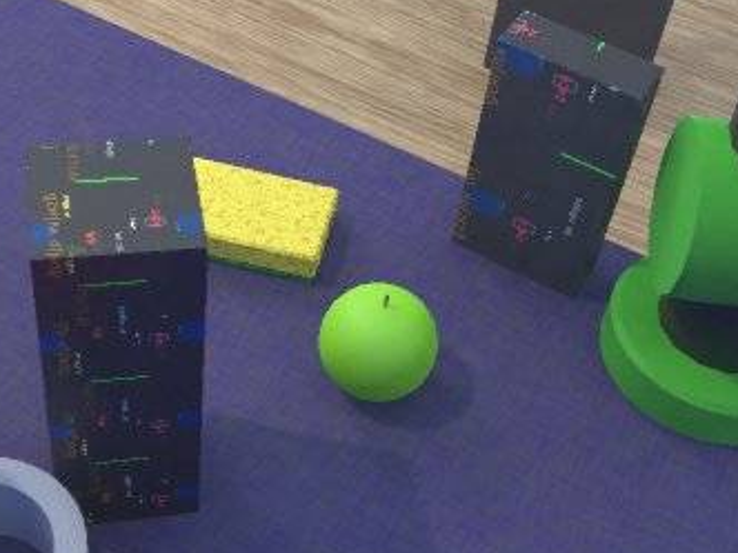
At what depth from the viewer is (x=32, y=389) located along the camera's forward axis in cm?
70.1

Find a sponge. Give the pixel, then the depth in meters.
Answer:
(265, 220), 0.776 meters

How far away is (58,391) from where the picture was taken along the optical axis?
562 mm

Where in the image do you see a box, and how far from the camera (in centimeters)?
(121, 320), 53.5 centimeters

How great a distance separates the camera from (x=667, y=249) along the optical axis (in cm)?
68.3

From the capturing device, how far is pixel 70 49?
0.907 m

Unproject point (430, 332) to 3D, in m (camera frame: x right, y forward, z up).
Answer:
(0.034, 0.697, -0.031)

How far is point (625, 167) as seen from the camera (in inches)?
29.00

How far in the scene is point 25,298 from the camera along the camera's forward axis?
2.443ft

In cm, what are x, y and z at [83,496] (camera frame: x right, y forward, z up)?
(-14.3, 62.8, -10.9)

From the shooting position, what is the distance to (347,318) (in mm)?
689

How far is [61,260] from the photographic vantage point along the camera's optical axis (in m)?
0.501

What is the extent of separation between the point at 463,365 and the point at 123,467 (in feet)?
0.739
